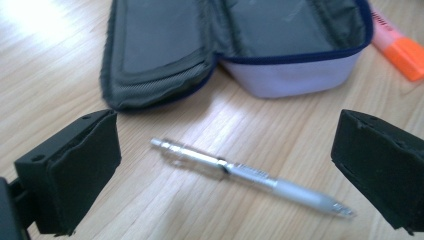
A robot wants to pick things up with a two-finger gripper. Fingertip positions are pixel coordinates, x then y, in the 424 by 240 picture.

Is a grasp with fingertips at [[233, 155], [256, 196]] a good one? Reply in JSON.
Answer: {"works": false, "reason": "slips"}

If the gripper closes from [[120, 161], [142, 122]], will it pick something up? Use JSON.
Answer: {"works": false, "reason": "misses"}

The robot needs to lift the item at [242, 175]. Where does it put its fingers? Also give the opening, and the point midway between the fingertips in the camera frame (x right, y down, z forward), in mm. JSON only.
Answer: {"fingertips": [[238, 197], [250, 155]], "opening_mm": 33, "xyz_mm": [24, 40, 156]}

